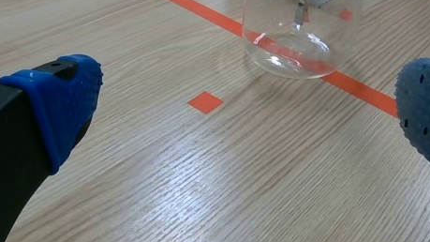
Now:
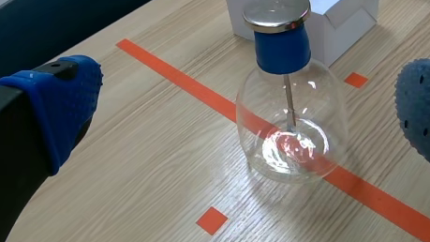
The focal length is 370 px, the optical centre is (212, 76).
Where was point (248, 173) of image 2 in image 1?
[246, 68]
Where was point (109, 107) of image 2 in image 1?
[86, 5]
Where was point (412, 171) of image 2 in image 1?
hidden
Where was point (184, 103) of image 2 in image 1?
[172, 11]
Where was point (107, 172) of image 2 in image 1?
hidden
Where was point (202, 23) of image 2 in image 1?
out of view
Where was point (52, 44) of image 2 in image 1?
out of view
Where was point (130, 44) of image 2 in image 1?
out of view
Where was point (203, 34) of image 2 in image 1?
out of view
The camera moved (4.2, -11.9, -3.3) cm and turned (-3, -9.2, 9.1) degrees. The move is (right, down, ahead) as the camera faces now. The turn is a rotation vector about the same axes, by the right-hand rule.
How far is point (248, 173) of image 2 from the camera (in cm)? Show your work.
Same point in image 1: (246, 68)
Lens distortion: small
Corrected for the turn = (246, 68) rotated by (3, 9.2, -9.1) degrees = (304, 38)
Shift in y = 38 − 173 = -135 px
Pixels from centre = 38 − 76 = -38 px
Depth = (focal length × move down − pixels from centre × move ahead) ÷ shift = (370 × (-11.9) − (-38) × (-3.3)) ÷ (-135) = (-4403 − 125.4) ÷ (-135) = -4528.4 ÷ (-135) = 33.5 cm
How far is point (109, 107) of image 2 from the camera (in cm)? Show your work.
Same point in image 1: (86, 5)
Lens distortion: small
Corrected for the turn = (86, 5) rotated by (3, 9.2, -9.1) degrees = (138, 4)
Shift in y = 4 − 107 = -103 px
Pixels from centre = 4 − 76 = -72 px
Depth = (focal length × move down − pixels from centre × move ahead) ÷ shift = (370 × (-11.9) − (-72) × (-3.3)) ÷ (-103) = (-4403 − 237.6) ÷ (-103) = -4640.6 ÷ (-103) = 45.1 cm
